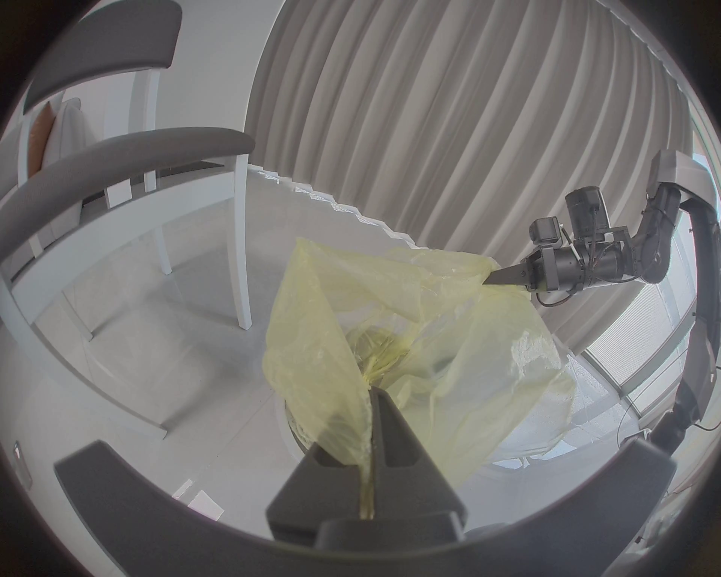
**Question:** The surface at (317,144) — depth? A rough figure will do.
**Answer:** 1205 mm

**Question:** depth of the surface at (202,263)
A rough figure will do.
**Answer:** 575 mm

**Question:** Distance of the surface at (379,193) from the lens? A rough figure will do.
**Answer:** 1189 mm

**Question:** Is the surface at (270,151) less than 3000 mm away from where the picture was taken?
**Answer:** yes

**Question:** What's the camera depth reading for the surface at (498,139)? A rough figure will do.
**Answer:** 729 mm

**Question:** Give me the depth of the surface at (402,243). A rough figure will do.
**Answer:** 1240 mm

